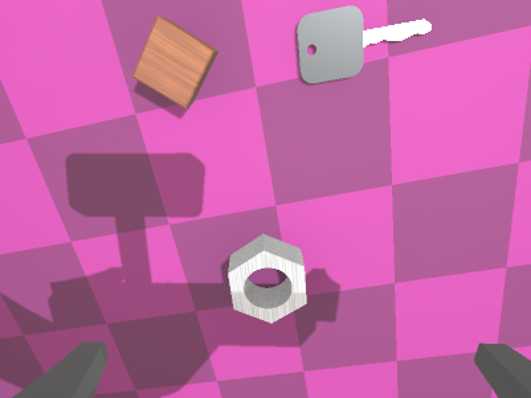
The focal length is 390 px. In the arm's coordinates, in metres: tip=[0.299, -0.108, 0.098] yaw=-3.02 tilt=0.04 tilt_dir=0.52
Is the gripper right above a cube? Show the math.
Cube: pixel (174, 62)
Where the gripper would land: (273, 210)
Offset right in the image ≈ -0.043 m
Offset up in the image ≈ 0.070 m
Image right, in the arm's axes = (cos(yaw), sin(yaw)) = (cos(-3.02), sin(-3.02)) = (-0.993, -0.121)
Image up, in the arm's axes = (-sin(yaw), cos(yaw)) = (0.121, -0.993)
Move = offset right × image right + offset up × image up = -0.043 × (-0.993, -0.121) + 0.070 × (0.121, -0.993) = (0.051, -0.064) m
New position = tip + move = (0.299, -0.108) + (0.051, -0.064) = (0.350, -0.172) m
Length of the move = √(0.051² + (-0.064)²) = 0.082 m
Lined up (within 0.02 m)? 0.082 ≥ 0.02, so no
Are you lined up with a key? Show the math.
Key: pixel (343, 41)
Where the gripper would land: (273, 210)
Offset right in the image ≈ 0.025 m
Offset up in the image ≈ 0.076 m
Image right, in the arm's axes = (cos(yaw), sin(yaw)) = (cos(-3.02), sin(-3.02)) = (-0.993, -0.121)
Image up, in the arm's axes = (-sin(yaw), cos(yaw)) = (0.121, -0.993)
Move = offset right × image right + offset up × image up = 0.025 × (-0.993, -0.121) + 0.076 × (0.121, -0.993) = (-0.016, -0.078) m
New position = tip + move = (0.299, -0.108) + (-0.016, -0.078) = (0.283, -0.186) m
Length of the move = √((-0.016)² + (-0.078)²) = 0.080 m
Lined up (within 0.02 m)? 0.080 ≥ 0.02, so no
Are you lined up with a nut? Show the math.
Nut: pixel (273, 296)
Where the gripper would land: (273, 210)
Offset right in the image ≈ 0.001 m
Offset up in the image ≈ -0.048 m
Image right, in the arm's axes = (cos(yaw), sin(yaw)) = (cos(-3.02), sin(-3.02)) = (-0.993, -0.121)
Image up, in the arm's axes = (-sin(yaw), cos(yaw)) = (0.121, -0.993)
Move = offset right × image right + offset up × image up = 0.001 × (-0.993, -0.121) + (-0.048) × (0.121, -0.993) = (-0.007, 0.048) m
New position = tip + move = (0.299, -0.108) + (-0.007, 0.048) = (0.292, -0.060) m
Length of the move = √((-0.007)² + 0.048²) = 0.049 m
Lined up (within 0.02 m)? 0.049 ≥ 0.02, so no
